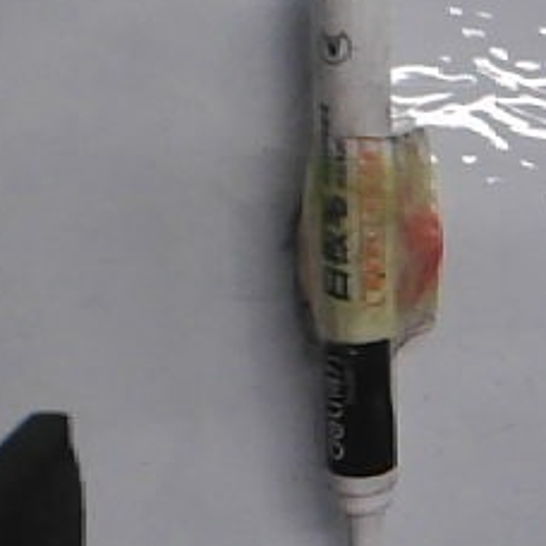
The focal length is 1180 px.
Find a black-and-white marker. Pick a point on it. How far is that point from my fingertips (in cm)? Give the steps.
Where the fingertips would meet: at (344, 501), depth ≈ 11.6 cm
Black-and-white marker: at (355, 269), depth ≈ 22.8 cm
Forward = object depth - fingertip depth = 22.8 - 11.6 = 11.2 cm
Right of the fingertips ≈ 0.2 cm
Down from the fingertips ≈ -1.3 cm
Straight-line distance = sqrt(forward^2 + right^2 + down^2) = sqrt(11.2^2 + 0.2^2 + (-1.3)^2) = 11.3 cm
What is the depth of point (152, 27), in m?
0.246
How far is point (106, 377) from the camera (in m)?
0.254
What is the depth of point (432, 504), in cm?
26.2
